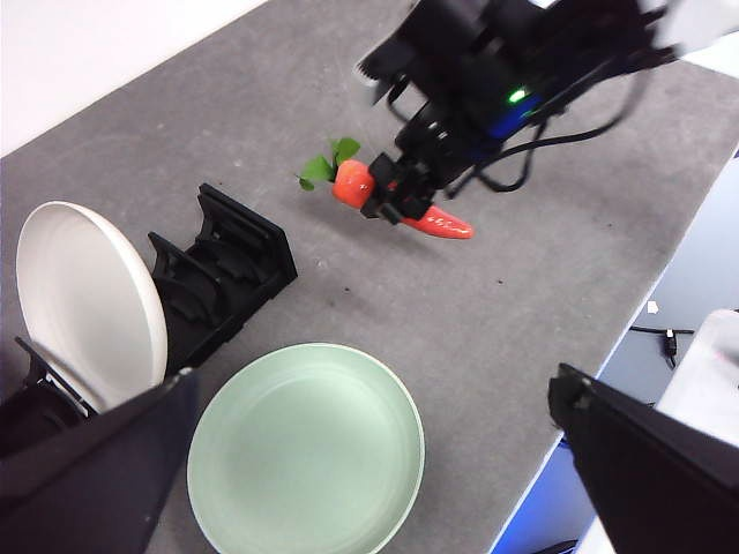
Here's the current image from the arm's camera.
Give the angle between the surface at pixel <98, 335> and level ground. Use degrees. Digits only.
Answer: 53
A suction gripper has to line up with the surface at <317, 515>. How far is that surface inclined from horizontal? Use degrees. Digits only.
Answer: 2
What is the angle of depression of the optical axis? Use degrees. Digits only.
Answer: 55
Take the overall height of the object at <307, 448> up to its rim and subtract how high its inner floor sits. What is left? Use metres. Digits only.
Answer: 0.02
